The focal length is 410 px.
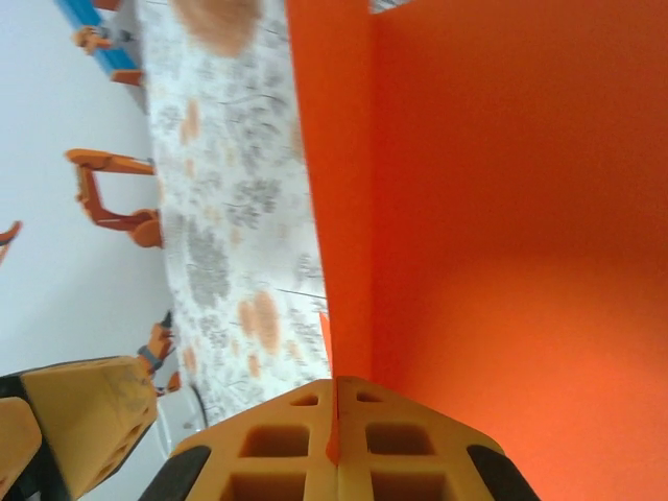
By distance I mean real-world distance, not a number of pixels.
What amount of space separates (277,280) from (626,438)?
20.5cm

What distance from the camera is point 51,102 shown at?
58.5 cm

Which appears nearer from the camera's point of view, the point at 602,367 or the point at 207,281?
the point at 602,367

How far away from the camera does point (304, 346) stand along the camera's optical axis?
25.2 cm

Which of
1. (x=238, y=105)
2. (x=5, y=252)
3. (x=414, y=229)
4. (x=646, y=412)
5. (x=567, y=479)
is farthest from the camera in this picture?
(x=5, y=252)

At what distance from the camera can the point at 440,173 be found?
14.2 cm

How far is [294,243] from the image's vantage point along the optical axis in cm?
24.7

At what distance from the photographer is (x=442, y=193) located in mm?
143

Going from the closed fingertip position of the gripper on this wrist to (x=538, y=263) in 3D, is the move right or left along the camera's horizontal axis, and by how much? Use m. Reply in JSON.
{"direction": "right", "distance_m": 0.059}

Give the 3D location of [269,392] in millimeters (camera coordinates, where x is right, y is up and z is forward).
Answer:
(-50, -109, 312)

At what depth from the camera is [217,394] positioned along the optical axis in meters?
0.443

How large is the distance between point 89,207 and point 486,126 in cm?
64.3

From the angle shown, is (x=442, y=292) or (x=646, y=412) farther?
(x=442, y=292)

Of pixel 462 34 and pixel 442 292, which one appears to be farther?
pixel 442 292

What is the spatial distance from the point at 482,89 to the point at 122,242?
641 mm

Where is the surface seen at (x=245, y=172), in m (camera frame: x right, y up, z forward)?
(-0.065, 0.056, 0.298)

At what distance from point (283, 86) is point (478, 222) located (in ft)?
0.502

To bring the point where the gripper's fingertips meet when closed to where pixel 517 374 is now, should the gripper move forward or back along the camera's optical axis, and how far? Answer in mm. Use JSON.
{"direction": "forward", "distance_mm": 38}

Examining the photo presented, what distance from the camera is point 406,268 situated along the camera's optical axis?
16.2 centimetres

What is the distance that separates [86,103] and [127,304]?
310mm

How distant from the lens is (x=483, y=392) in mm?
142

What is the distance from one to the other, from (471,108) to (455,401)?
0.340 feet

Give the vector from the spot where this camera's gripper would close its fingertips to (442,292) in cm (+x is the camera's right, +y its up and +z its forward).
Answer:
(3.8, 1.8, 5.6)

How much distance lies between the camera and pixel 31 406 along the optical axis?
6.97 inches

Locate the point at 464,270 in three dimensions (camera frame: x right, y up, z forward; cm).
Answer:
(4.4, -0.7, 14.0)

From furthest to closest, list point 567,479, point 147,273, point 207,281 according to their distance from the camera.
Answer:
point 147,273 > point 207,281 > point 567,479

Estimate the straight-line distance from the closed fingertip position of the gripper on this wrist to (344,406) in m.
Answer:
0.017
